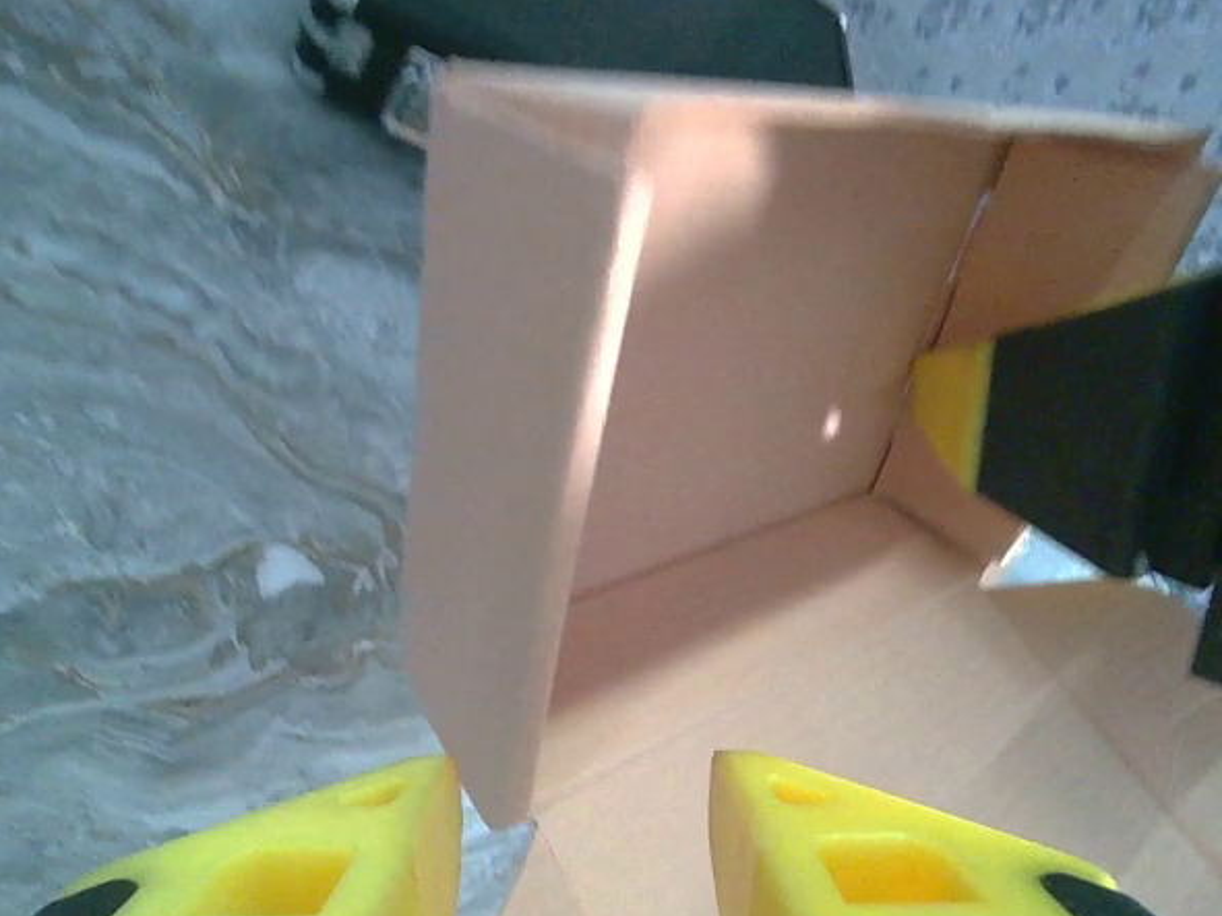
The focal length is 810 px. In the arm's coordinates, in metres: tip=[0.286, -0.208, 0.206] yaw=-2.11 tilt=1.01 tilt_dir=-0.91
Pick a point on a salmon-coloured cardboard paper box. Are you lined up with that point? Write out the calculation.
Salmon-coloured cardboard paper box: at (695, 542)
Where the gripper would land if lowered straight down: (259, 856)
Gap right in the picture ≈ 0.068 m
Gap up in the picture ≈ 0.069 m
Picture right, in the arm's axes = (cos(yaw), sin(yaw)) = (cos(-2.11), sin(-2.11)) = (-0.513, -0.858)
Picture up, in the arm's axes = (-sin(yaw), cos(yaw)) = (0.858, -0.513)
Move = gap right * picture right + gap up * picture up = 0.068 * (-0.513, -0.858) + 0.069 * (0.858, -0.513) = (0.024, -0.094) m
Target = tip + move = (0.286, -0.208) + (0.024, -0.094) = (0.310, -0.302) m
Distance to move = sqrt(0.024^2 + (-0.094)^2) = 0.097 m
Lined up (within 0.02 m)? 0.097 >= 0.02, so no
